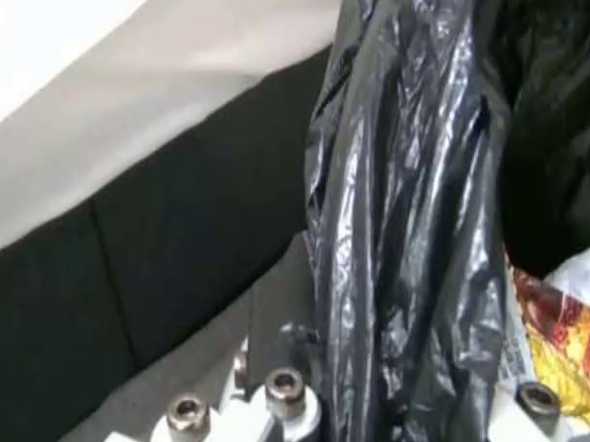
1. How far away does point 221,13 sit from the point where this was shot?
The camera is separated from point 221,13 by 8.2 in.
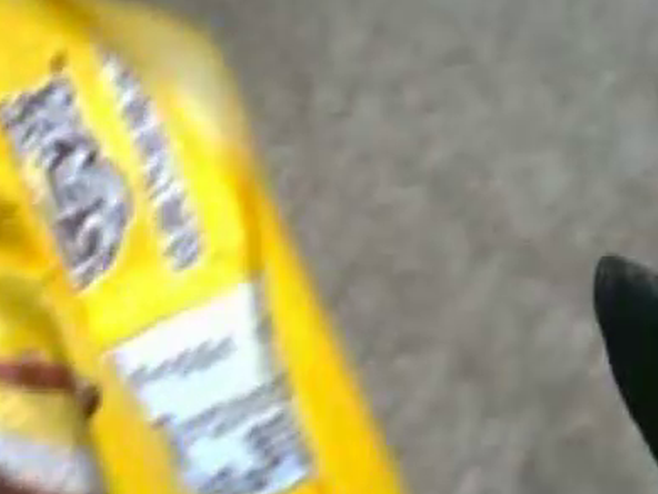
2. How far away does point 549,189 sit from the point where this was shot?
The camera is separated from point 549,189 by 7.2 in.
